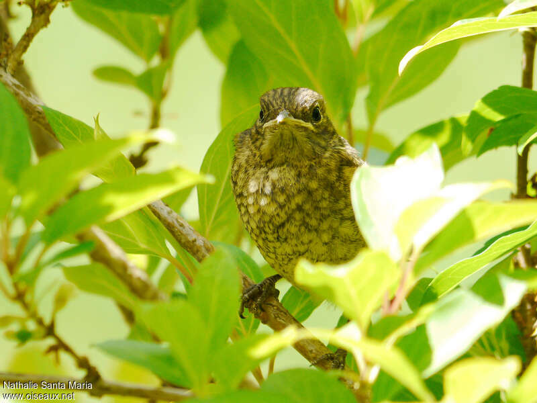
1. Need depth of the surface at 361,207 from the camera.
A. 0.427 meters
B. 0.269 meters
B.
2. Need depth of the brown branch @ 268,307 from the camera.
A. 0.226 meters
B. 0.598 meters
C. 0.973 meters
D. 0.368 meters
D.
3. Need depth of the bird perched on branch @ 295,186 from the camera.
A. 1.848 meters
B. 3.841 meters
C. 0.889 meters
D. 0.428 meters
D.
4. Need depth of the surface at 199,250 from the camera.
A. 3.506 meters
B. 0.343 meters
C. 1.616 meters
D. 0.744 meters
B.
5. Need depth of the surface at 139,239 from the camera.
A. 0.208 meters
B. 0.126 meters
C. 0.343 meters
C.
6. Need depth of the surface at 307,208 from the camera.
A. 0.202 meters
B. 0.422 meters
B.
